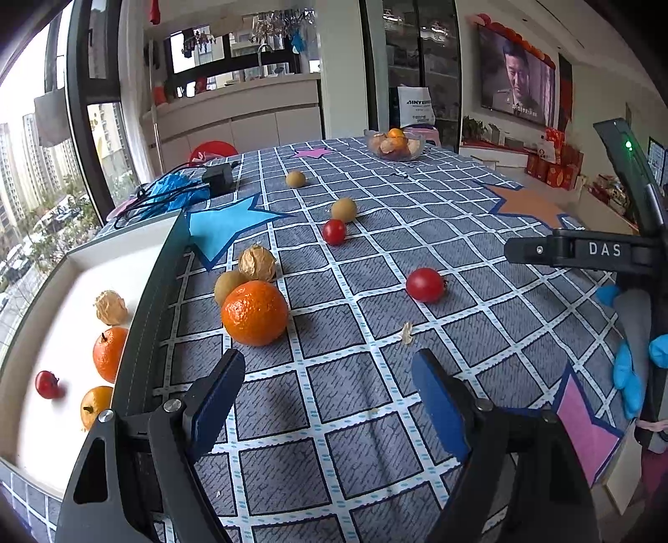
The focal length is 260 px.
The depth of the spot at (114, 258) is 9.6 in.
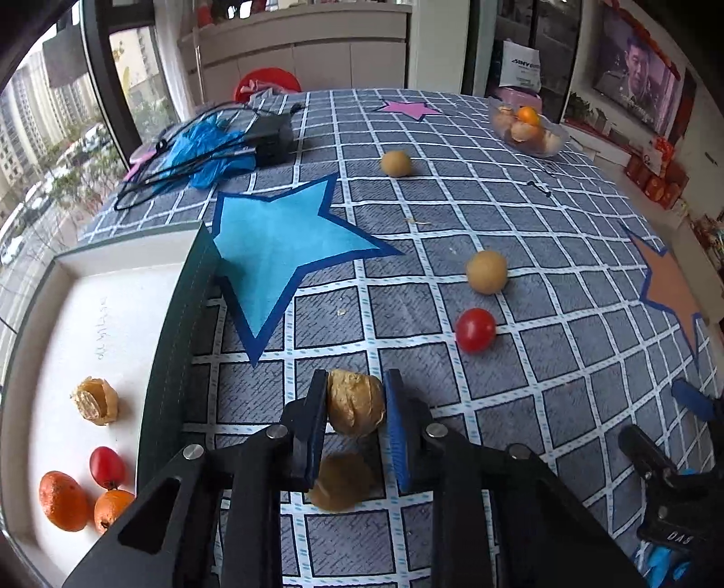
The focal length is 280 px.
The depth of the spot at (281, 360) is 5.4 in.
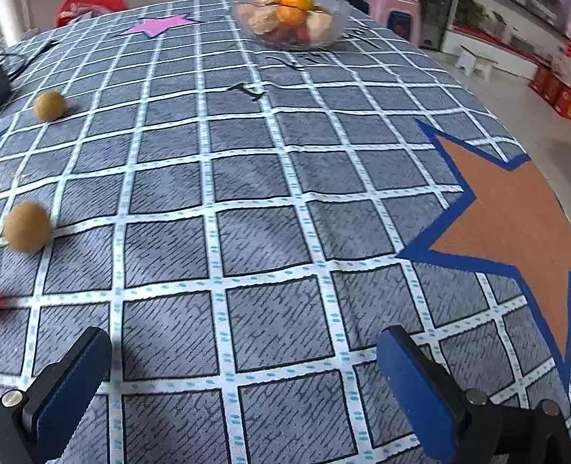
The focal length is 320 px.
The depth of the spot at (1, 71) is 7.9 in.
